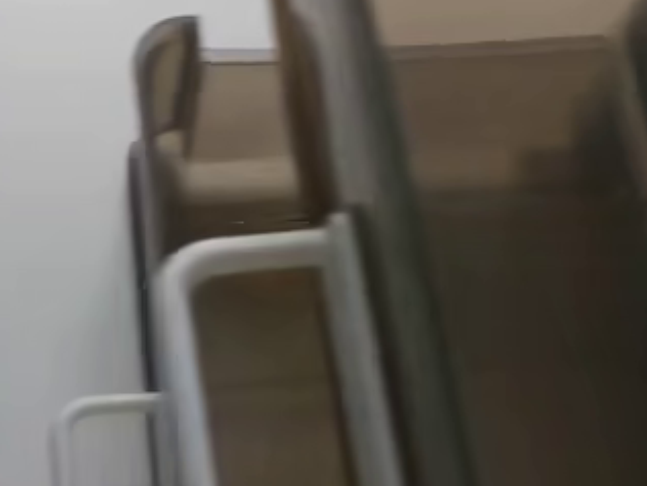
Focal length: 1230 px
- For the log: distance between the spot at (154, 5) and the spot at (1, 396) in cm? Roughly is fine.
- ~17 centimetres.
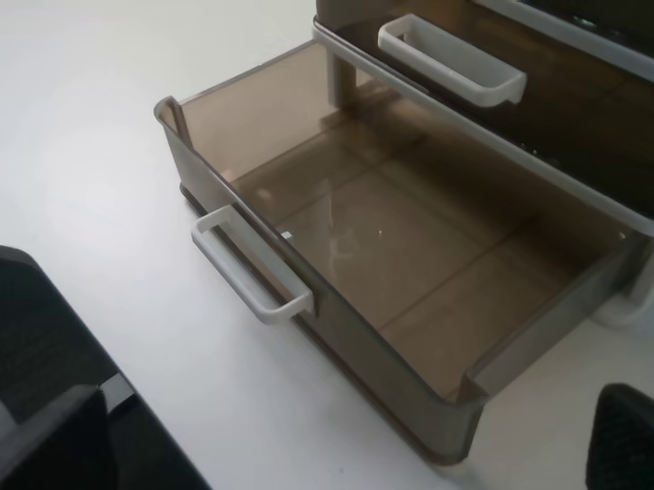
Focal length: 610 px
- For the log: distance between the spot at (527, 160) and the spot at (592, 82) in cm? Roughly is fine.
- ~6 centimetres.
